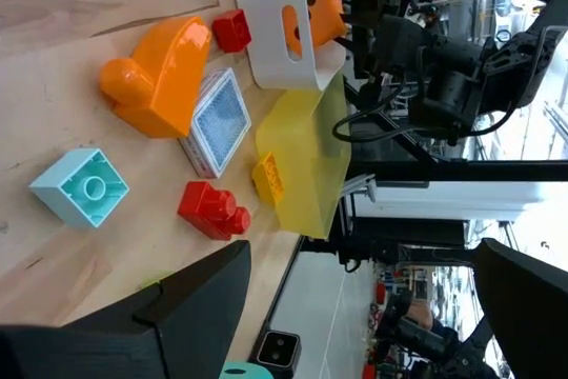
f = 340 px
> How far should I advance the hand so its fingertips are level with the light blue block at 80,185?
~72 mm
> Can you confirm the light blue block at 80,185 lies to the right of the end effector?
No
